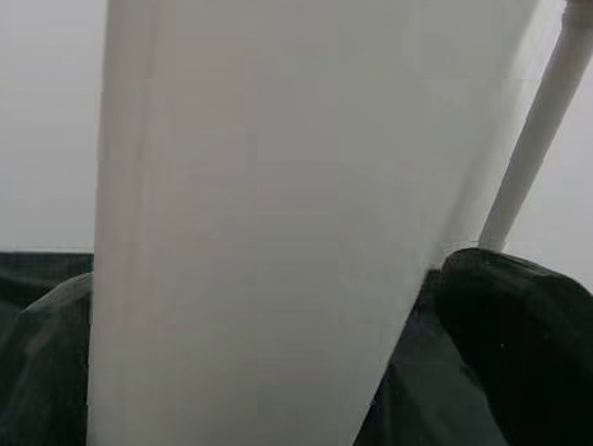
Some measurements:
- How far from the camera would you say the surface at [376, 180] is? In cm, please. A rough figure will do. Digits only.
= 5
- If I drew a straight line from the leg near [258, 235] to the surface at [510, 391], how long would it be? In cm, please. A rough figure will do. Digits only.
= 5
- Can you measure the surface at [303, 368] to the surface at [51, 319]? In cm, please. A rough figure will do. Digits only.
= 3
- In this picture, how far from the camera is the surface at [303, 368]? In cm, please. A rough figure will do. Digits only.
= 6
